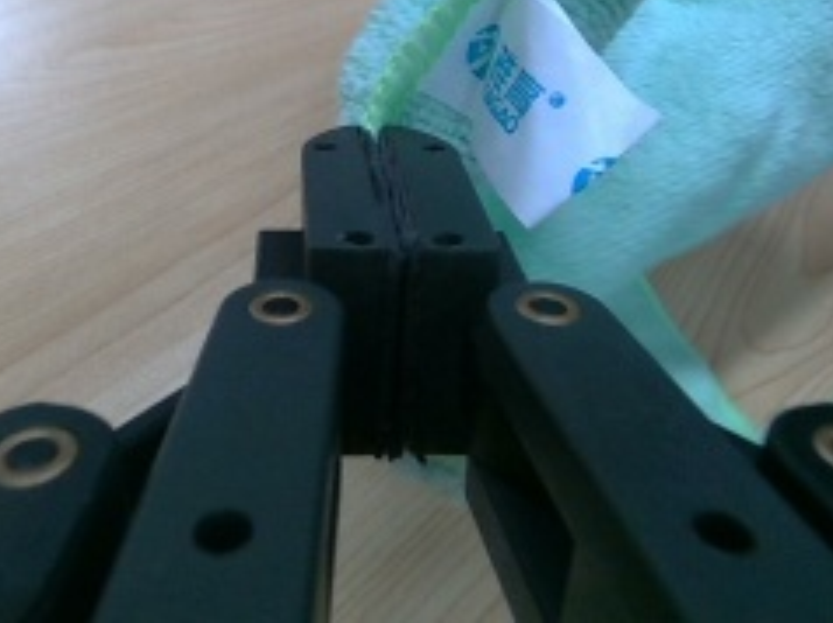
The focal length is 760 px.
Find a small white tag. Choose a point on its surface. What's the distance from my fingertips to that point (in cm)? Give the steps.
Where the fingertips would meet: at (386, 253), depth ≈ 11.4 cm
Small white tag: at (554, 120), depth ≈ 13.3 cm
Forward = object depth - fingertip depth = 13.3 - 11.4 = 1.9 cm
Right of the fingertips ≈ 3.1 cm
Down from the fingertips ≈ -2.2 cm
Distance = √(forward² + right² + down²) = √(1.9² + 3.1² + (-2.2)²) = 4.2 cm
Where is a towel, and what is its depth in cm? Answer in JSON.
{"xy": [757, 22], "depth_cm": 19.2}
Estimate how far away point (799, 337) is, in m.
0.230
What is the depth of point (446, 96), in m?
0.144
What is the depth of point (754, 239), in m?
0.256
